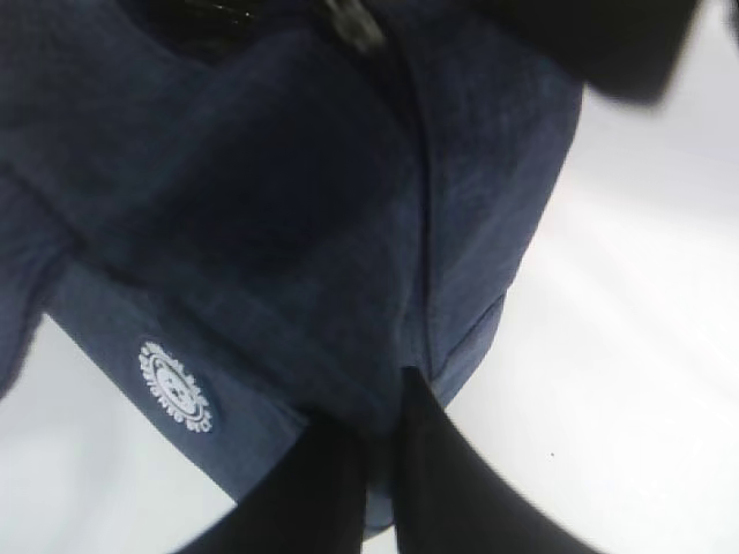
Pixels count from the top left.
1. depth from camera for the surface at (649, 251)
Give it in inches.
13.1 inches
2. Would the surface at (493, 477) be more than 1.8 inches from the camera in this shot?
Yes
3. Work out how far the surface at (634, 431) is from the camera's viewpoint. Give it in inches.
11.7 inches
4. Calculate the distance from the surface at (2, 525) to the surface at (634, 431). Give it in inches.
12.3 inches
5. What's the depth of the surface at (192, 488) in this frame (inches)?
10.8 inches
